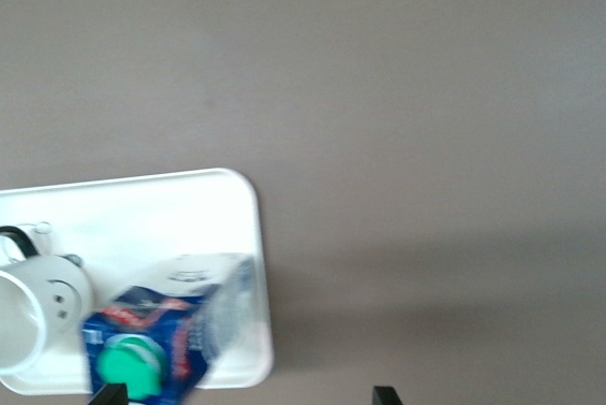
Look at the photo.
> Gripper fixed: must the green cap @ (132, 361) move left to align with it? True or false?
false
> Should the green cap @ (132, 361) go down or up in the frame in order to reach the tray @ (130, 222)?
up
> quick depth q: does the green cap @ (132, 361) need to go farther from the cam or closer to the cam to get to the cup?
farther
